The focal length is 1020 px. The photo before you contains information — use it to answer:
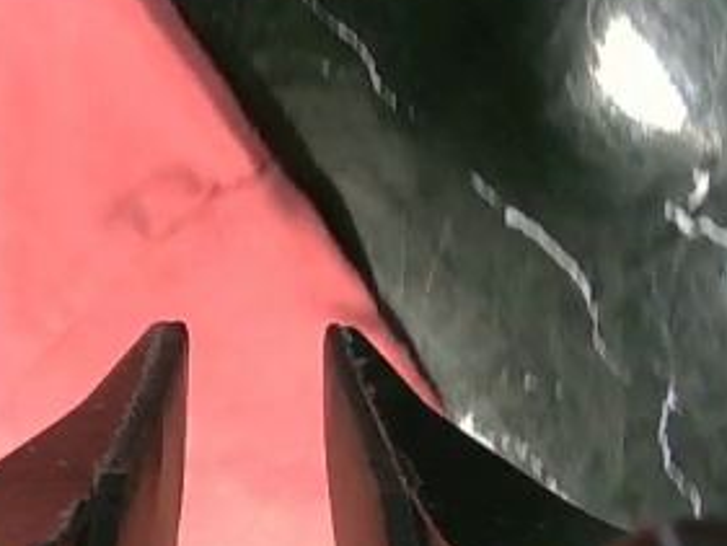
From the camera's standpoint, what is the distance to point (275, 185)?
217 mm

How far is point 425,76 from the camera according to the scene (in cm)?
20.7

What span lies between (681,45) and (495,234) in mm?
52

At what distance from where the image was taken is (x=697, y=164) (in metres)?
0.206

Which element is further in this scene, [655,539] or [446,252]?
[446,252]

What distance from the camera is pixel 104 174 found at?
0.220 meters

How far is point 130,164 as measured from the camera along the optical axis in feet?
0.716

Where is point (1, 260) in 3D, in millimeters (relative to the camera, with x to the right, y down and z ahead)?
(-85, -3, 231)

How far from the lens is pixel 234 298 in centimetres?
22.4

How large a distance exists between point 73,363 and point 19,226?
0.116ft

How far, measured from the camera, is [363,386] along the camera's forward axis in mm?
119

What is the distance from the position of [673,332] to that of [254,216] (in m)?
0.091

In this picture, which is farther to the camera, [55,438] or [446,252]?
[446,252]

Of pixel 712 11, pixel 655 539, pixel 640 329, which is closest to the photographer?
pixel 655 539

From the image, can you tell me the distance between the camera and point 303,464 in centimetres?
23.6

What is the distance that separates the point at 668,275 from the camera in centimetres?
21.4

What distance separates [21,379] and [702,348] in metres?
0.155

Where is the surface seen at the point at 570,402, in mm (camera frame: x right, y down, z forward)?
(44, 28, 226)

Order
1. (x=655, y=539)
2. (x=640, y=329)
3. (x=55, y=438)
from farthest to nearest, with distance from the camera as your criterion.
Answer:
(x=640, y=329) → (x=55, y=438) → (x=655, y=539)

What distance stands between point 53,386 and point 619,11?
0.500 feet

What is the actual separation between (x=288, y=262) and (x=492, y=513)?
14.1cm

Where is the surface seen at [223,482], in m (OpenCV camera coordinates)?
(-0.034, 0.050, 0.242)

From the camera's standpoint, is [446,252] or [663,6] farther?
[446,252]
